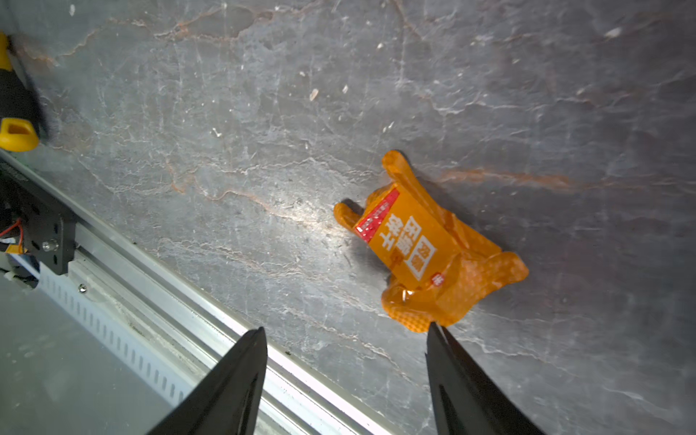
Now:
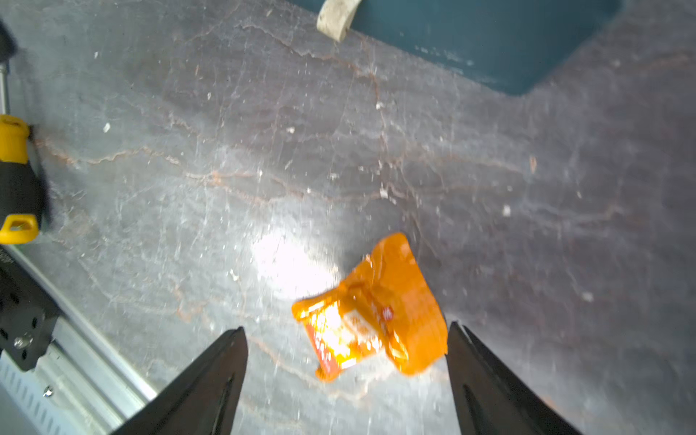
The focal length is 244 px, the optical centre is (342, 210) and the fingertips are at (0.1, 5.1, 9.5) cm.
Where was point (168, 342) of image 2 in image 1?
[169, 218]
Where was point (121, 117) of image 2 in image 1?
out of view
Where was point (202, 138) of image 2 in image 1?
out of view
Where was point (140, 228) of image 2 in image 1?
[124, 110]
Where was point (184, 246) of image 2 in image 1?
[166, 116]
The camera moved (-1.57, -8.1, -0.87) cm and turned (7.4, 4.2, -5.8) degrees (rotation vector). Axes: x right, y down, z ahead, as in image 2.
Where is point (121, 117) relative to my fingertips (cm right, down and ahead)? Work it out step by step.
Match in image 1: out of view, so can't triangulate
Estimated depth ≈ 20.2 cm
Right of the camera ≈ -18.4 cm
Down from the camera ≈ -7.2 cm
From the fingertips = (right, down, depth) - fingertips = (-18.4, -7.2, 20.2) - (0.1, 5.1, 9.5) = (-18.5, -12.3, 10.7) cm
Between the fingers? no
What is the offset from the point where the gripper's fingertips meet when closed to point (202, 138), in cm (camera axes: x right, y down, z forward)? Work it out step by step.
Match in image 1: out of view, so can't triangulate
Estimated depth ≈ 18.0 cm
Right of the camera ≈ -10.3 cm
Down from the camera ≈ -5.0 cm
From the fingertips = (right, down, depth) - fingertips = (-10.3, -5.0, 18.0) - (0.1, 5.1, 9.5) = (-10.4, -10.1, 8.5) cm
Between the fingers? no
